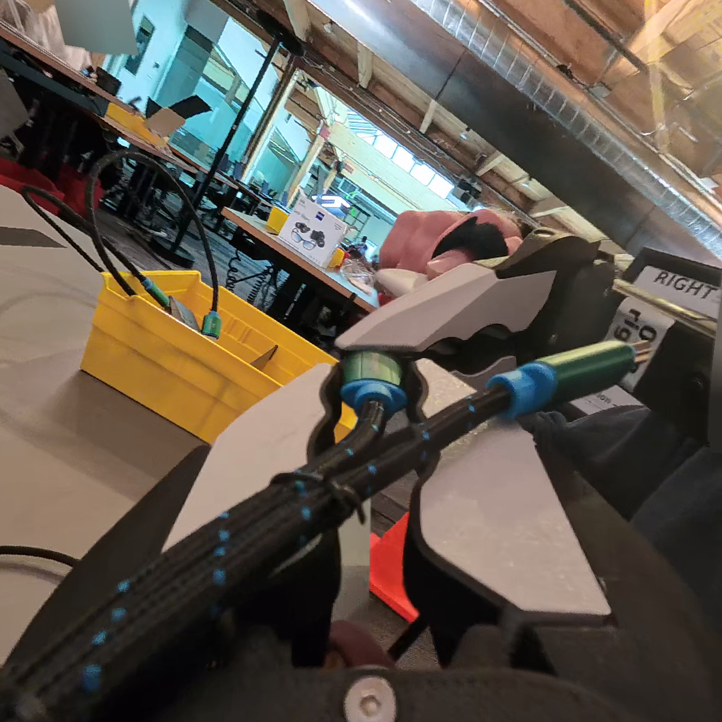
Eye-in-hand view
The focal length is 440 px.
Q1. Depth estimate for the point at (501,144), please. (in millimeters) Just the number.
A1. 4172

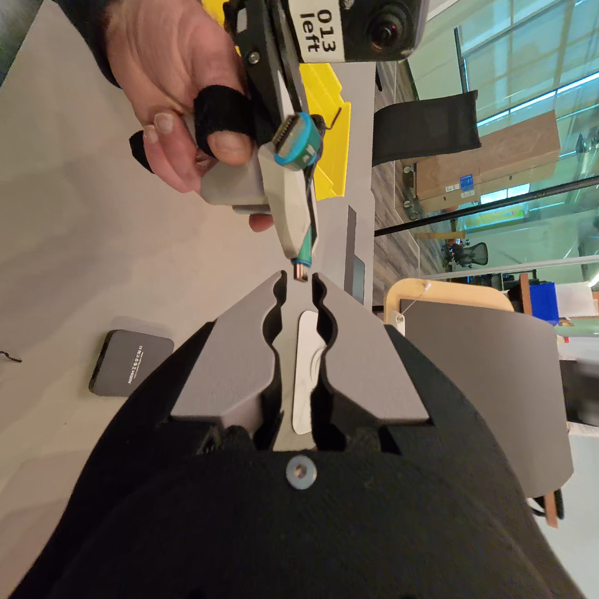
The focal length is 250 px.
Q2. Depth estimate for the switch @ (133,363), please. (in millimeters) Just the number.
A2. 248

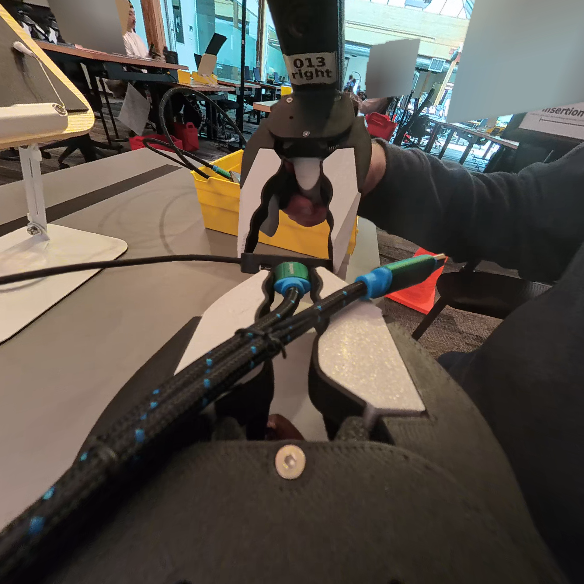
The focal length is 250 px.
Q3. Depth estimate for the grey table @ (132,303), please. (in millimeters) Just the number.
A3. 311

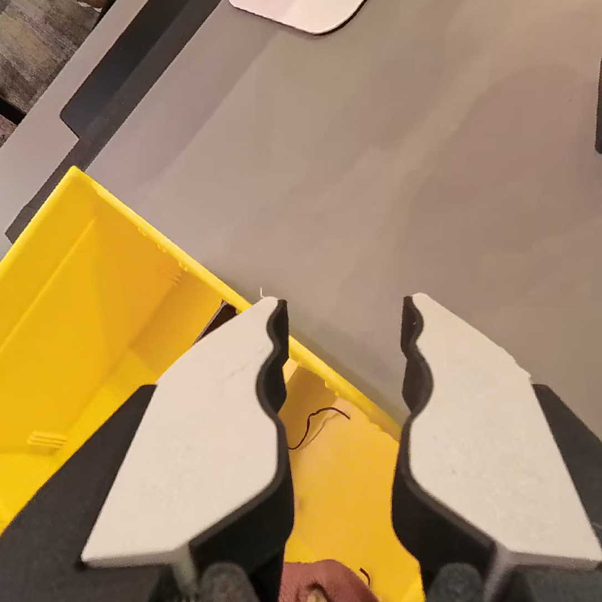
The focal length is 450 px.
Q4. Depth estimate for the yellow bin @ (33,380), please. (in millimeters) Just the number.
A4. 328

